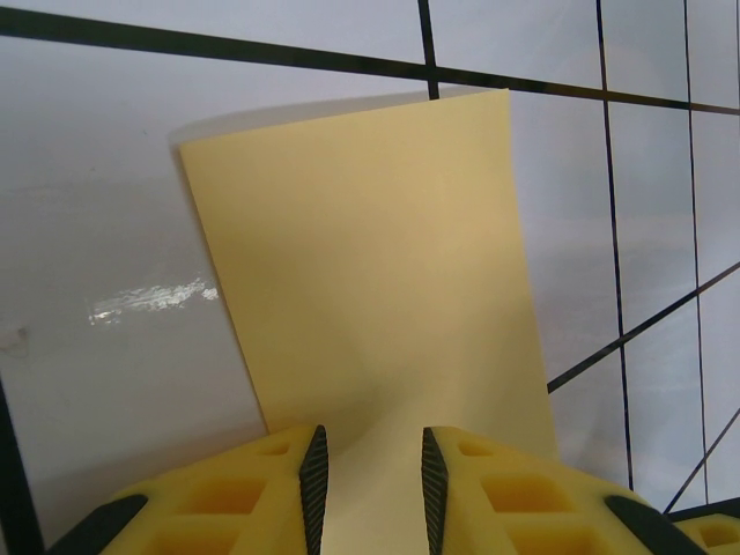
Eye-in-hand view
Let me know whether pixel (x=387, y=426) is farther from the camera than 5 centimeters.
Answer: yep
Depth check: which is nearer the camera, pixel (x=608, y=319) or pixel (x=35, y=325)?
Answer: pixel (x=35, y=325)
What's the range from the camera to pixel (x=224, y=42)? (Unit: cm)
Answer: 8.3
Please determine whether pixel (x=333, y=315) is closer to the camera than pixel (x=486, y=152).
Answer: yep
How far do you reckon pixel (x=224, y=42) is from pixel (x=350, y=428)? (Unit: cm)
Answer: 8.3
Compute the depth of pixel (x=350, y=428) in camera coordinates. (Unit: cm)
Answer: 10.3
